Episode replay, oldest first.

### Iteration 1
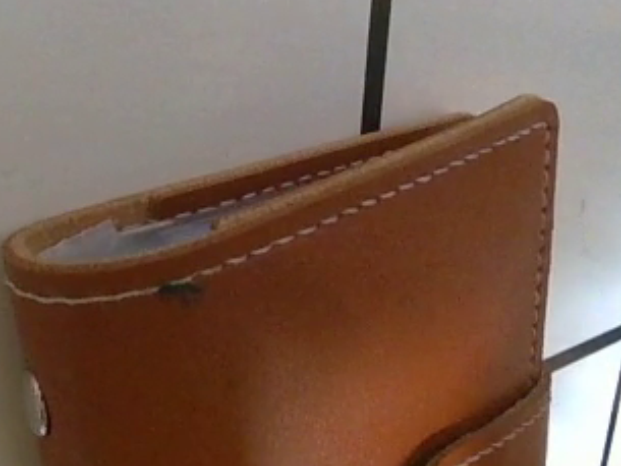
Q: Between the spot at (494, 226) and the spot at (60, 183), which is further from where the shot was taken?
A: the spot at (494, 226)
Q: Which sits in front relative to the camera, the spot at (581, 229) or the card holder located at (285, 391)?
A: the card holder located at (285, 391)
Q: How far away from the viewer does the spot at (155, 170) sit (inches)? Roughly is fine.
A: 3in
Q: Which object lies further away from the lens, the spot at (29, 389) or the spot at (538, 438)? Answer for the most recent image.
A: the spot at (538, 438)

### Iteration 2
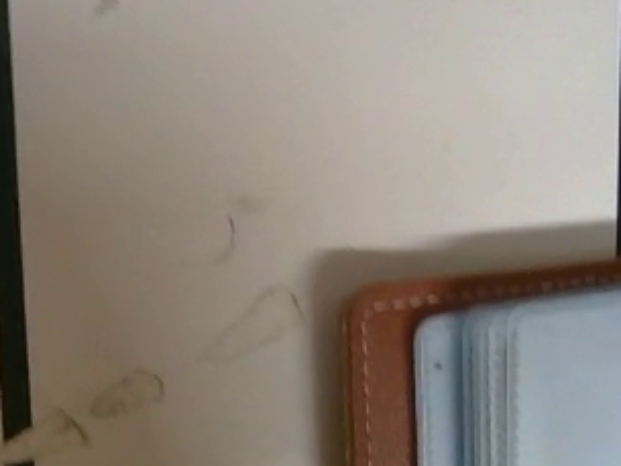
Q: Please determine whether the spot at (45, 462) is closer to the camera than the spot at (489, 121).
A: yes
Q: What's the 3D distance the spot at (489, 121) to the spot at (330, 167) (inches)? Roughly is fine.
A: 1in
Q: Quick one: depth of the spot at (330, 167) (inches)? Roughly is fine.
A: 5in
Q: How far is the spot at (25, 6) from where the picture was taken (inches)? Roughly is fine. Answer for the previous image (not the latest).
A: 3in
